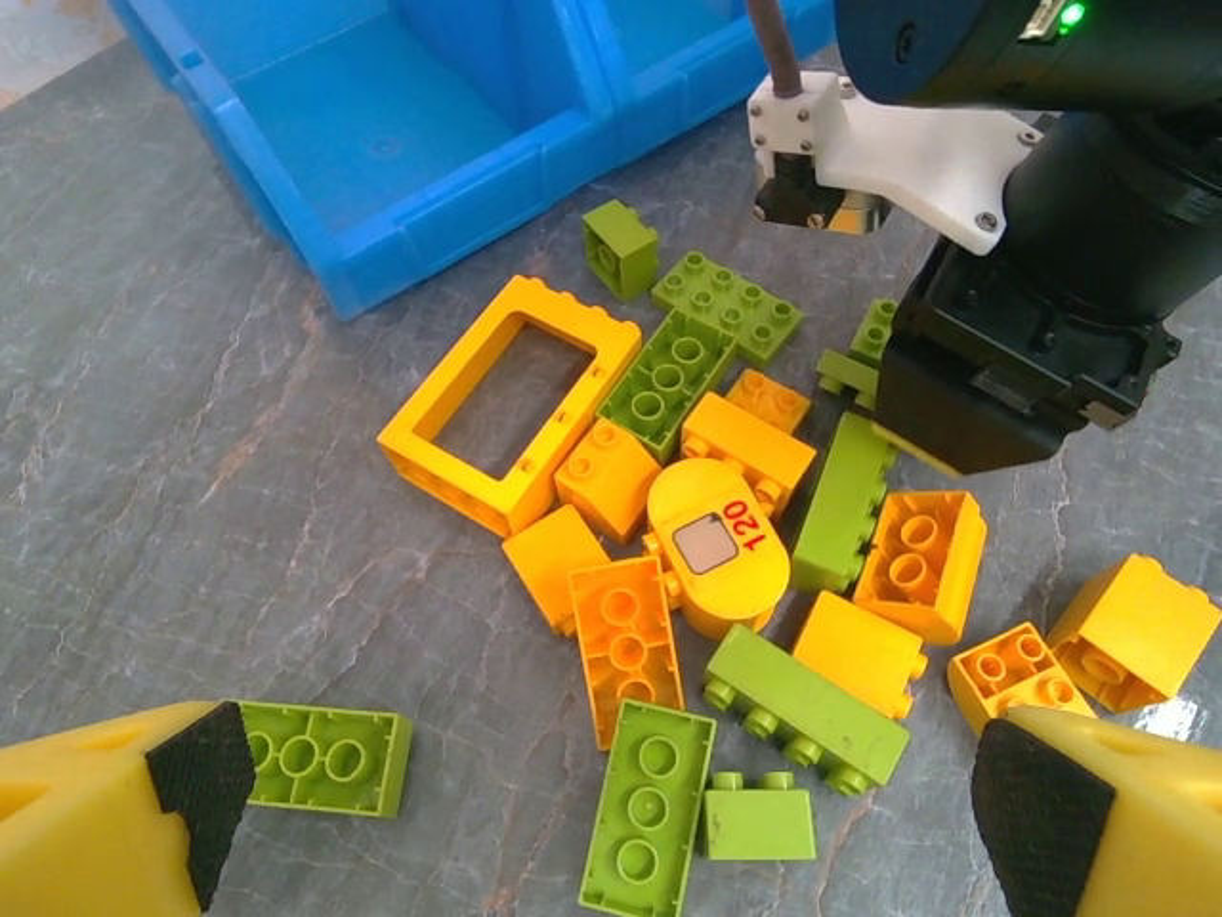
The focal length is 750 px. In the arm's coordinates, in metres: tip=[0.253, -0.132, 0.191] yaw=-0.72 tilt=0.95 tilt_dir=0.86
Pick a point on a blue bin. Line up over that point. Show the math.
Blue bin: at (392, 132)
Where the gripper would land: (626, 819)
Error right in the picture ~ -0.125 m
Error up in the picture ~ 0.346 m
Picture right, in the arm's axes = (cos(yaw), sin(yaw)) = (cos(-0.72), sin(-0.72)) = (0.752, -0.659)
Picture up, in the arm's axes = (-sin(yaw), cos(yaw)) = (0.659, 0.752)
Move = error right * picture right + error up * picture up = -0.125 * (0.752, -0.659) + 0.346 * (0.659, 0.752) = (0.134, 0.343) m
New position = tip + move = (0.253, -0.132) + (0.134, 0.343) = (0.387, 0.211) m
Length of the move = sqrt(0.134**2 + 0.343**2) = 0.368 m
Lined up before the move (within 0.02 m)? 0.368 >= 0.02, so no
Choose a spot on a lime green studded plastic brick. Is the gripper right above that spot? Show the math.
Lime green studded plastic brick: at (325, 759)
Where the gripper would land: (626, 819)
Error right in the picture ~ -0.099 m
Error up in the picture ~ 0.018 m
Picture right, in the arm's axes = (cos(yaw), sin(yaw)) = (cos(-0.72), sin(-0.72)) = (0.752, -0.659)
Picture up, in the arm's axes = (-sin(yaw), cos(yaw)) = (0.659, 0.752)
Move = error right * picture right + error up * picture up = -0.099 * (0.752, -0.659) + 0.018 * (0.659, 0.752) = (-0.063, 0.079) m
New position = tip + move = (0.253, -0.132) + (-0.063, 0.079) = (0.190, -0.053) m
Length of the move = sqrt((-0.063)**2 + 0.079**2) = 0.101 m
Lined up (within 0.02 m)? 0.101 >= 0.02, so no
